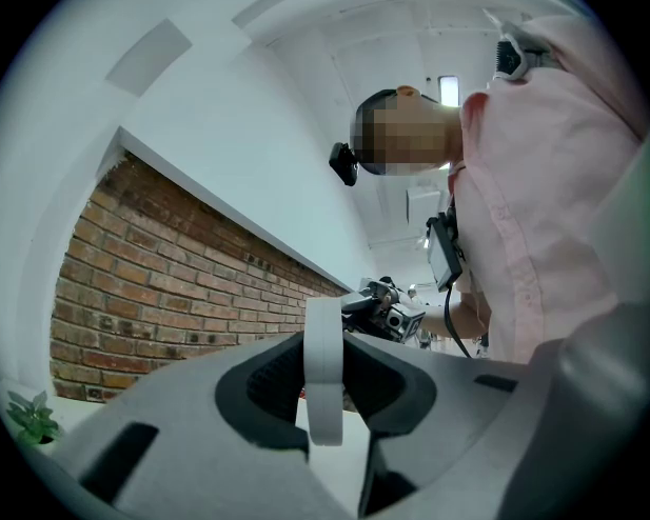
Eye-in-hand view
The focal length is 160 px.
### In this picture, how far from the camera is the spot at (244, 319), in cm?
70.8

### In this picture, how far from the camera is the spot at (357, 355), in cm?
8.4

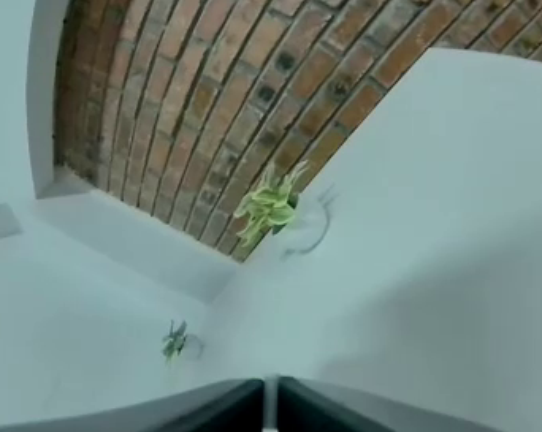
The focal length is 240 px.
### In this picture, how far from the camera is the spot at (99, 360), in cm?
50.4

### In this picture, how far from the camera is the spot at (339, 364), in cm?
13.7

